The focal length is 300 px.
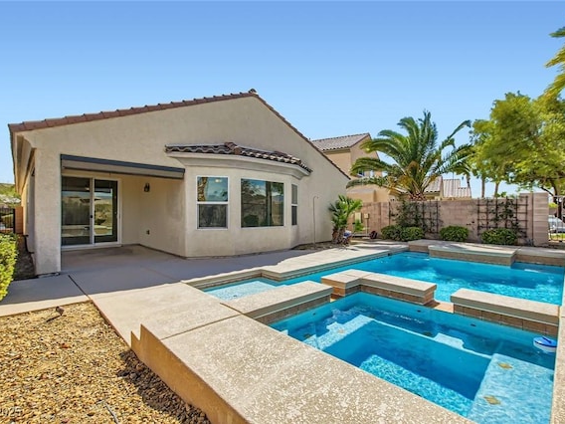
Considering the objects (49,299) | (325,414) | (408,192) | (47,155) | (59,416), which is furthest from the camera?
(408,192)

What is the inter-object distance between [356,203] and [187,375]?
16485mm

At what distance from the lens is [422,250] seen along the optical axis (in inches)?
637

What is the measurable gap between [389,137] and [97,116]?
17.2 metres

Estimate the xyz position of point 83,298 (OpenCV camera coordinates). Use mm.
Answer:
(-4444, 1918, 6689)

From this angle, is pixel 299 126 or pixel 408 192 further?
pixel 408 192

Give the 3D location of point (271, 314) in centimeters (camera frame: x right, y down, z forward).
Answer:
(-23, 203, 596)

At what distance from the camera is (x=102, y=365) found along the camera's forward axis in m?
4.02

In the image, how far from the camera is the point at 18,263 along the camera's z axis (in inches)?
434

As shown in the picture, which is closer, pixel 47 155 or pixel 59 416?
pixel 59 416

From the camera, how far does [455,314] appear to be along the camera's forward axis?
6.83 meters

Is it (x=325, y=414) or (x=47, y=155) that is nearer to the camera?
(x=325, y=414)

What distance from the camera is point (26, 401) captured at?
3.24m

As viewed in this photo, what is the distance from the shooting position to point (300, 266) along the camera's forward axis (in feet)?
34.3

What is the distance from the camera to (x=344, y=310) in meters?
7.49

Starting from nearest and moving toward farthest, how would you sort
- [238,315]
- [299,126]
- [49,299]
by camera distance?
[238,315]
[49,299]
[299,126]

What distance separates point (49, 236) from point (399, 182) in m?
19.9

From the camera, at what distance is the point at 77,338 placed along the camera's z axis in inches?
188

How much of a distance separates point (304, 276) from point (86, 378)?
7183mm

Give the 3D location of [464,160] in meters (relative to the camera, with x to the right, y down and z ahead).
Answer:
(11.86, -3.35, 19.49)

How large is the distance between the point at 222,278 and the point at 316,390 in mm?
6344

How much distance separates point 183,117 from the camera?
12.0 m

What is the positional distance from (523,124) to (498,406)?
20.1m
